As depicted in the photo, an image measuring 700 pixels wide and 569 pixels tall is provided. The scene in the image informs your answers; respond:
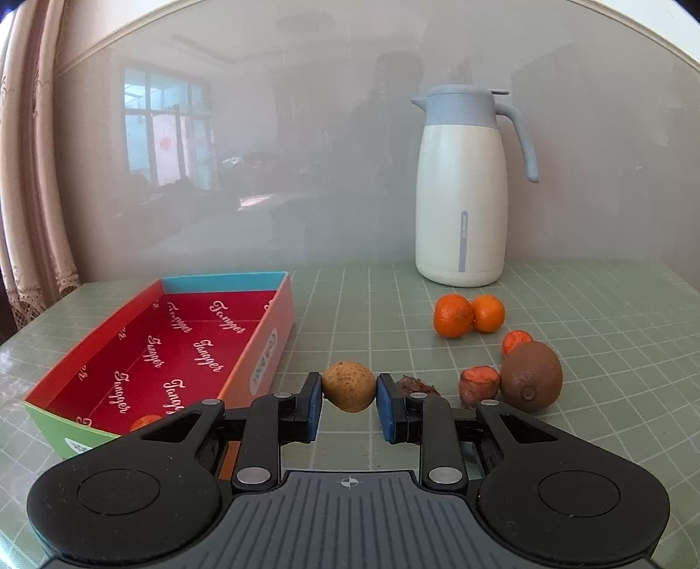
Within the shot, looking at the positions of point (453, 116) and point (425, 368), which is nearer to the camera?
point (425, 368)

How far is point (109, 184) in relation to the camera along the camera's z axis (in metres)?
0.494

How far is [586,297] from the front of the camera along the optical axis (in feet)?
1.170

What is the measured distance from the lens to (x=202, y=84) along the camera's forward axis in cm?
42.2

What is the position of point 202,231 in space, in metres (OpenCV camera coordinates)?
(-0.259, -0.126, 0.527)

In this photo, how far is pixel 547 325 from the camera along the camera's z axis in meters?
0.309

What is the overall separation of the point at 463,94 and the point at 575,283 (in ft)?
0.997

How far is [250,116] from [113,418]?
1.517 feet

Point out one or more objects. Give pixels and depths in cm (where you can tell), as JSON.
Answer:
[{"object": "colourful box", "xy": [267, 350], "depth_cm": 24.8}, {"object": "orange fruit", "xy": [145, 423]}, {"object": "brown kiwi", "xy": [530, 377], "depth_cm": 19.0}, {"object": "grey-blue lid", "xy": [461, 109], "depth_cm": 32.7}, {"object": "dark chestnut-like fruit", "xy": [416, 385]}, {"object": "small tan round fruit", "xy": [349, 386], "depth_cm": 13.3}]

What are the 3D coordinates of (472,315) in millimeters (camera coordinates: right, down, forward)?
(116, 12, 293)

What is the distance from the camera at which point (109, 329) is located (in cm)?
25.1

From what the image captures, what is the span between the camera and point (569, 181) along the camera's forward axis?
0.442m

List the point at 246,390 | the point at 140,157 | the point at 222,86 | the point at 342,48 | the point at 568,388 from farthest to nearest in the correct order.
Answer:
the point at 140,157 → the point at 222,86 → the point at 342,48 → the point at 568,388 → the point at 246,390

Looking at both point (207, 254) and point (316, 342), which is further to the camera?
point (207, 254)

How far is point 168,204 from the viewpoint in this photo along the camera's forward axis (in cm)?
50.9

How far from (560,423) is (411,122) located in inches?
17.37

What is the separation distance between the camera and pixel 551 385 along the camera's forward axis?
186 millimetres

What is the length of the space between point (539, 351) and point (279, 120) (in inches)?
18.56
